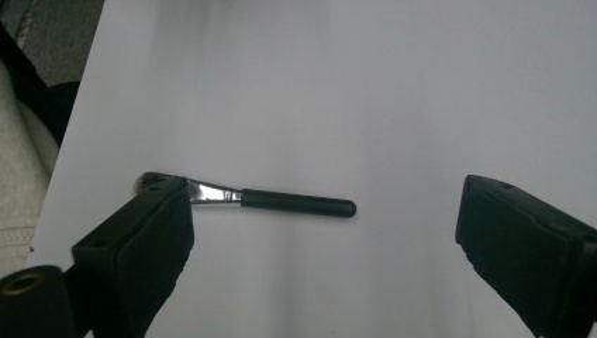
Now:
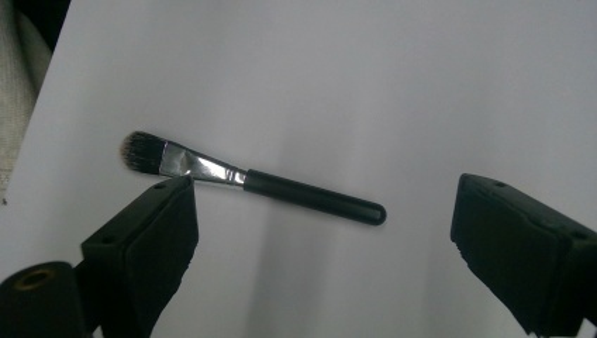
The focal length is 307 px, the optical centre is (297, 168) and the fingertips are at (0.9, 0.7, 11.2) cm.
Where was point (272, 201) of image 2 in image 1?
[264, 212]
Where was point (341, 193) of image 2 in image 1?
[319, 196]
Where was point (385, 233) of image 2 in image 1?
[358, 224]
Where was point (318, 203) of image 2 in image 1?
[302, 206]
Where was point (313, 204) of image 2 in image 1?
[298, 208]
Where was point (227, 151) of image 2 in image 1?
[223, 178]
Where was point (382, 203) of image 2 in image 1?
[352, 199]
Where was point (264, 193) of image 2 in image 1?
[257, 206]
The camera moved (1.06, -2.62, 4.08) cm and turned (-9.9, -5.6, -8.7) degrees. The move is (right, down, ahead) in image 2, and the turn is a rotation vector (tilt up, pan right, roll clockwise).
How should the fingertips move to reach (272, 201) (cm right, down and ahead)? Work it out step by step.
In image 1: (264, 212)
Lens distortion: small
Corrected for the turn = (264, 212) rotated by (9.9, 5.6, 8.7) degrees = (292, 156)
Parallax in y = 156 − 201 = -45 px
Pixels from centre = 156 − 168 = -12 px
Depth = (focal length × move down − pixels from centre × move ahead) ÷ parallax = (307 × (-2.62) − (-12) × 4.08) ÷ (-45) = (-804.34 − (-48.96)) ÷ (-45) = -755.38 ÷ (-45) = 16.8 cm
Right of the camera = (x − centre x) × depth ÷ focal length = (272 − 297) × 16.8 ÷ 307 = -1.4 cm
Down from the camera = (y − centre y) × depth ÷ focal length = (201 − 168) × 16.8 ÷ 307 = 1.8 cm
From the fingertips = (right, down, depth) − fingertips = (-1.4, 1.8, 16.8) − (0.9, 0.7, 11.2) = (-2.3, 1.1, 5.6) cm
Is that point where the fingertips would close? no
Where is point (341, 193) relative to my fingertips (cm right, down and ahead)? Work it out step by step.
In image 1: (319, 196)
Lens distortion: small
Corrected for the turn = (319, 196) rotated by (9.9, 5.6, 8.7) degrees = (349, 148)
Parallax in y = 148 − 193 = -45 px
Pixels from centre = 148 − 168 = -20 px
Depth = (focal length × move down − pixels from centre × move ahead) ÷ parallax = (307 × (-2.62) − (-20) × 4.08) ÷ (-45) = (-804.34 − (-81.6)) ÷ (-45) = -722.74 ÷ (-45) = 16.1 cm
Right of the camera = (x − centre x) × depth ÷ focal length = (341 − 297) × 16.1 ÷ 307 = 2.3 cm
Down from the camera = (y − centre y) × depth ÷ focal length = (193 − 168) × 16.1 ÷ 307 = 1.3 cm
From the fingertips = (right, down, depth) − fingertips = (2.3, 1.3, 16.1) − (0.9, 0.7, 11.2) = (1.4, 0.6, 4.9) cm
Is that point where the fingertips would close? no
